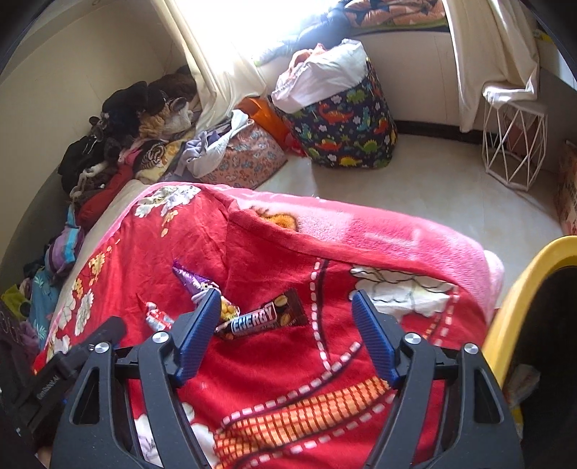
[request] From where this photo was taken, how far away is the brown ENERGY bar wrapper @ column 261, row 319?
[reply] 5.9 inches
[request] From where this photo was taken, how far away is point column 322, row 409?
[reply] 4.3 inches
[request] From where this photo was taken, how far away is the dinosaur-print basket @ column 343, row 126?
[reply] 33.7 inches
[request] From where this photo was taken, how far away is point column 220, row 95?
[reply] 49.2 inches
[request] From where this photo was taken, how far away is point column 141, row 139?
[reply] 47.0 inches
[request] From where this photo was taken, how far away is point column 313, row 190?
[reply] 43.3 inches
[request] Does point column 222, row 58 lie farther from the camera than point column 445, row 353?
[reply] yep
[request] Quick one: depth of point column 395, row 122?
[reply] 41.5 inches
